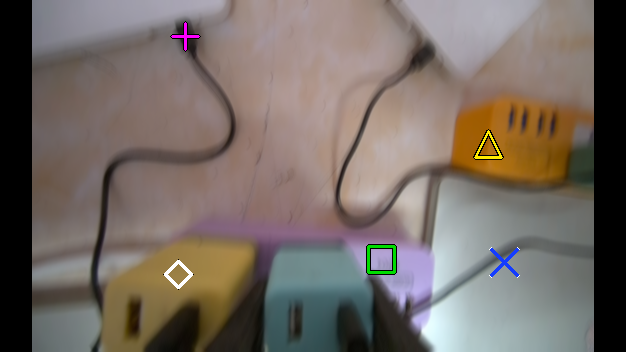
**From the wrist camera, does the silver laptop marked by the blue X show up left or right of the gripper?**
right

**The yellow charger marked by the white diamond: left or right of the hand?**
left

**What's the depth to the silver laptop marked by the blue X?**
~149 mm

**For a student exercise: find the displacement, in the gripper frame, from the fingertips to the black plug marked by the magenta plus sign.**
left by 82 mm / up by 105 mm / forward by 86 mm

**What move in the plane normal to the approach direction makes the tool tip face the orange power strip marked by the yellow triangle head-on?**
right by 114 mm / up by 46 mm

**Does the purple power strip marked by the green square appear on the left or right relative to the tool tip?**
right

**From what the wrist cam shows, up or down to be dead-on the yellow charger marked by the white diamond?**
up

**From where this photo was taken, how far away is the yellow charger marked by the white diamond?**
~70 mm

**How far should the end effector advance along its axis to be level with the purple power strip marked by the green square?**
~24 mm

